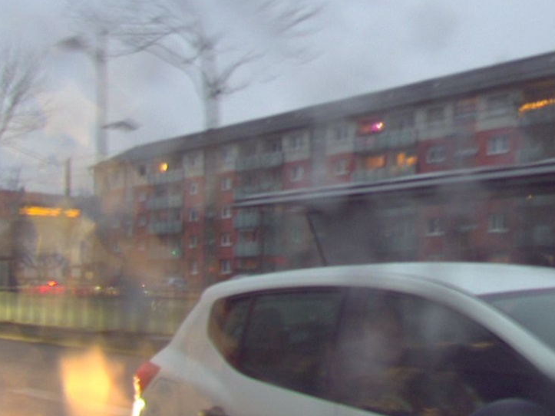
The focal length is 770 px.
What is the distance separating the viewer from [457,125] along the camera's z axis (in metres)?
54.9

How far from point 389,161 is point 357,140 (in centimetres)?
379

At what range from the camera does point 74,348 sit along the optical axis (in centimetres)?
1624

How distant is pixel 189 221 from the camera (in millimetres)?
81059

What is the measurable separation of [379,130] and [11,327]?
41.9m

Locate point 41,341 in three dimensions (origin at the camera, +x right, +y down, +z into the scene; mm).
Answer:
(-4992, 2858, 17636)

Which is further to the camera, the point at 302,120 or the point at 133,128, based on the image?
the point at 302,120

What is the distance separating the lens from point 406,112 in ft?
190

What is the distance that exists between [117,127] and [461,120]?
3990 centimetres

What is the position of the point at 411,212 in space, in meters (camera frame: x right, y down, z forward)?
(1.83, 0.06, 10.38)

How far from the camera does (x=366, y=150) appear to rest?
60.9m

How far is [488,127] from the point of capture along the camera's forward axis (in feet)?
170

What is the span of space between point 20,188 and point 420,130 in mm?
27309

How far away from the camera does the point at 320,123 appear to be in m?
65.4

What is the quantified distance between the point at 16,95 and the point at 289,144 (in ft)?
144

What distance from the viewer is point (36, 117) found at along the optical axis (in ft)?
86.9

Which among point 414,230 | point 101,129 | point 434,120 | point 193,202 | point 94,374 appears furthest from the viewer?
point 193,202

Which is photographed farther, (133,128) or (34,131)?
(34,131)

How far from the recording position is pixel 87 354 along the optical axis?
15299mm

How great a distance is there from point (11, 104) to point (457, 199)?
64.9ft

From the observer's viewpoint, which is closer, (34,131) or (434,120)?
(34,131)

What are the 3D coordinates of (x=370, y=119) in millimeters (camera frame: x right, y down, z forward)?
(7499, -6876, 61291)

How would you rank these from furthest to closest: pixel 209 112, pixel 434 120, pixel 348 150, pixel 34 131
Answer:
pixel 348 150
pixel 434 120
pixel 34 131
pixel 209 112
